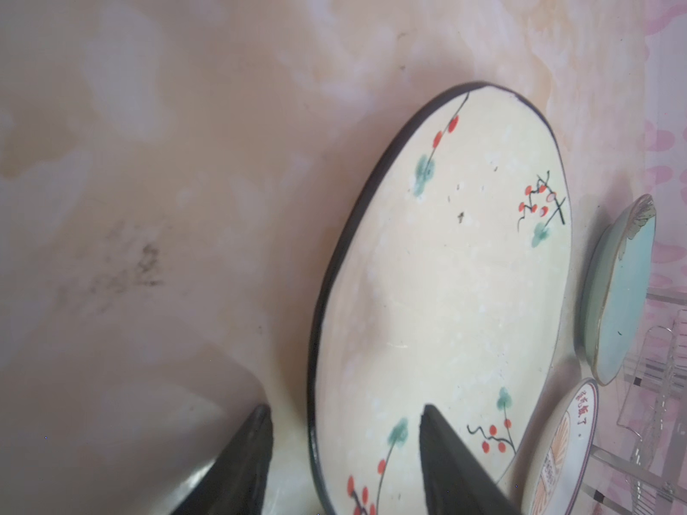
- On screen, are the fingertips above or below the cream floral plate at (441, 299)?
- below
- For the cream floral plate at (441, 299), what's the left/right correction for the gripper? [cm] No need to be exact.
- right 5 cm
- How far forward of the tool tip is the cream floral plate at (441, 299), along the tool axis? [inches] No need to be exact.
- around 2 in
